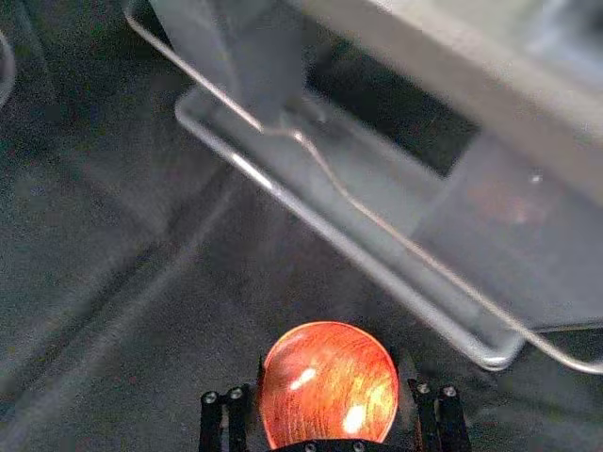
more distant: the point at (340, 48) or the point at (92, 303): the point at (340, 48)
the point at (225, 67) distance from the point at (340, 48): 136 mm
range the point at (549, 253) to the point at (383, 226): 51 mm
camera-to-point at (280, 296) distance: 211 mm
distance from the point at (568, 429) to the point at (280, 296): 159 mm
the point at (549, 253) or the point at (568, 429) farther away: the point at (568, 429)
